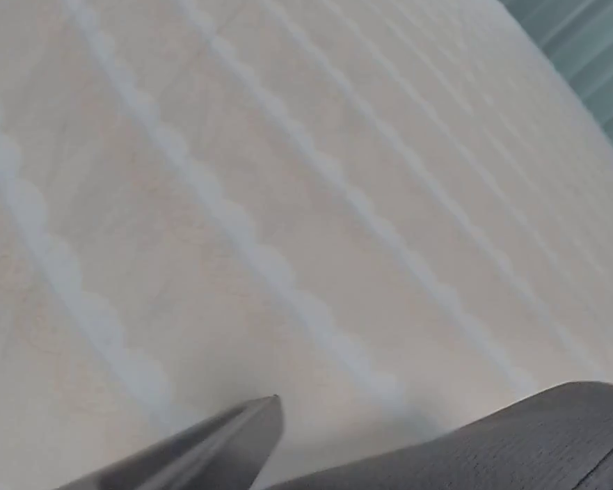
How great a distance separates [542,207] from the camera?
333 millimetres

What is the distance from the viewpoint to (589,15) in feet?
2.69

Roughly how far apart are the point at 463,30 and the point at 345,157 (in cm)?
44.5

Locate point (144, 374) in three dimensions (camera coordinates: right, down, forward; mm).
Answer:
(-66, 49, 141)

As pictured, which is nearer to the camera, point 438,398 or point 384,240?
point 438,398

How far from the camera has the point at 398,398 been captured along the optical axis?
0.568 ft

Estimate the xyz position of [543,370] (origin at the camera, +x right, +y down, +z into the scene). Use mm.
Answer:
(168, 98, 220)

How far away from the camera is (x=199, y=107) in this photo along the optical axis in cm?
20.8

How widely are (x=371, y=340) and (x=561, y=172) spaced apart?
0.43 m

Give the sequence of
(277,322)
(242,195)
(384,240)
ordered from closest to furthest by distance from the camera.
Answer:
(277,322), (242,195), (384,240)

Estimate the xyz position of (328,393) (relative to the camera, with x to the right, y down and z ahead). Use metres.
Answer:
(0.007, 0.068, 0.163)

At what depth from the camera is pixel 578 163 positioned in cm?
47.7

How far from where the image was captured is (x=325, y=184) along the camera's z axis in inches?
8.72

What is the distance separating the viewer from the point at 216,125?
207 millimetres

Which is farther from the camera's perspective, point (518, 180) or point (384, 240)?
point (518, 180)

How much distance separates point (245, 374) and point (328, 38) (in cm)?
27.8

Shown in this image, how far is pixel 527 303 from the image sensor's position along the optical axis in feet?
0.81

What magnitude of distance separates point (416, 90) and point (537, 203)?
0.18m

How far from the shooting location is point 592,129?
67.5 cm

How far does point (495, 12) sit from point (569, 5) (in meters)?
0.50

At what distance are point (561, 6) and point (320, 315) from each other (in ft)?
4.55

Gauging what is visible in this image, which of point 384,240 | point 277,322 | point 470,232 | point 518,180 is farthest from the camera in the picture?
point 518,180

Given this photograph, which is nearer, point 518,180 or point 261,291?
point 261,291
